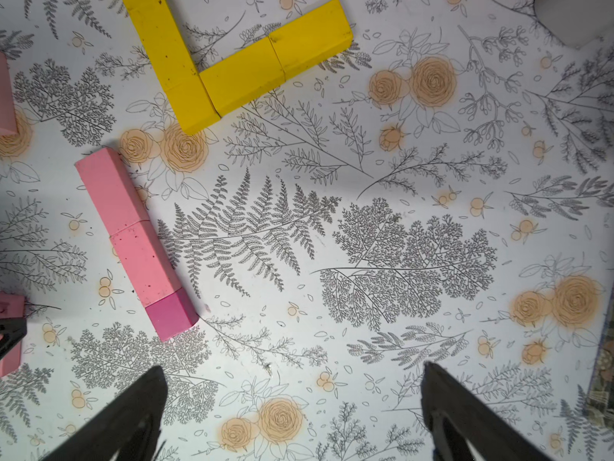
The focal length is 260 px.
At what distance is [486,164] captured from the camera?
234mm

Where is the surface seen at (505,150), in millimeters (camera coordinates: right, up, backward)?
(171, 65, -235)

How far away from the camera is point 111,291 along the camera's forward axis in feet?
0.70

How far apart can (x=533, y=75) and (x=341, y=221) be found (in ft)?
0.66

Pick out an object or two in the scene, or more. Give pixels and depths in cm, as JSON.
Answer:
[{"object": "magenta cube", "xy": [173, 319], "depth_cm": 20.4}]

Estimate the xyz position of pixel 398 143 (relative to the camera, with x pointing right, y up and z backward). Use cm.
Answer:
(7.8, 6.9, -22.8)

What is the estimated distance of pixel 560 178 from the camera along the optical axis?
0.24m

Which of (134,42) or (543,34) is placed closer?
(134,42)

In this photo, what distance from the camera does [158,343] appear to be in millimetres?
219

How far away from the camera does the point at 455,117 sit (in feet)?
0.76

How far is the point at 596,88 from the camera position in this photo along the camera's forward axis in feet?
0.78

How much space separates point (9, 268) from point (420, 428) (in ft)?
1.27

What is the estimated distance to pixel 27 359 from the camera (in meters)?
0.21

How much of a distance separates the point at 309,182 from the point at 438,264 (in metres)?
0.13

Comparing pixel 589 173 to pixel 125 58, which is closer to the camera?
pixel 125 58

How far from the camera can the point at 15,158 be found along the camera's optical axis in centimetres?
20.4

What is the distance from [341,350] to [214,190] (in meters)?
0.17

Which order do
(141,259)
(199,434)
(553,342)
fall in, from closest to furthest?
(141,259), (199,434), (553,342)
